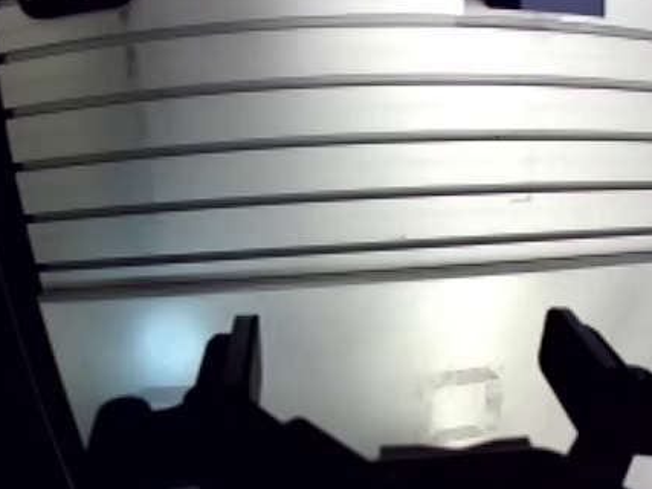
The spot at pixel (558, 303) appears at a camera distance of 560 mm.
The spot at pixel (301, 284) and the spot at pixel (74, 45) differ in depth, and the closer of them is the spot at pixel (74, 45).
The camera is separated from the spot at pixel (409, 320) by 549 mm.
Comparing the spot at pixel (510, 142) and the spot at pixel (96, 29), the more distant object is the spot at pixel (510, 142).
